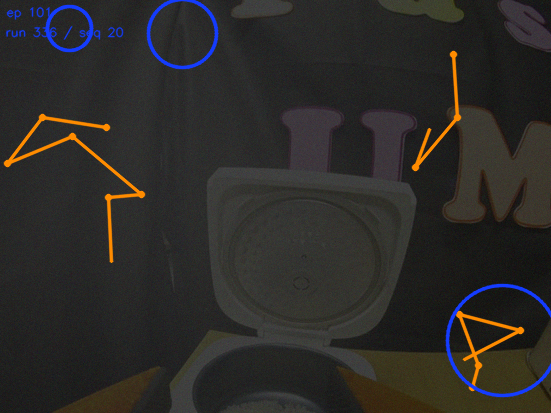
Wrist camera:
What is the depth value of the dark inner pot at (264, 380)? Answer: The distance from the camera to the dark inner pot at (264, 380) comes out to 36.3 centimeters.
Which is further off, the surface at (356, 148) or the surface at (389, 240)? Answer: Of the surface at (356, 148) and the surface at (389, 240), the more remote from the camera is the surface at (356, 148).
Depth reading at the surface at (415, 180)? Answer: In this image, the depth of the surface at (415, 180) is roughly 63.4 centimeters.
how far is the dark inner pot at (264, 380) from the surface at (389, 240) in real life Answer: The 3D distance between the surface at (389, 240) and the dark inner pot at (264, 380) comes to 26.9 centimeters.
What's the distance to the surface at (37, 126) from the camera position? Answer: The surface at (37, 126) appears at a camera distance of 39.7 centimeters.
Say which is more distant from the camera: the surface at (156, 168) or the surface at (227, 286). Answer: Out of the surface at (156, 168) and the surface at (227, 286), the one further from the camera is the surface at (156, 168).
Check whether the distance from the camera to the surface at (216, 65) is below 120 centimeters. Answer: Yep.
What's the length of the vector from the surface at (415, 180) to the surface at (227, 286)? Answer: The estimated distance from the surface at (227, 286) to the surface at (415, 180) is 48.8 centimeters.
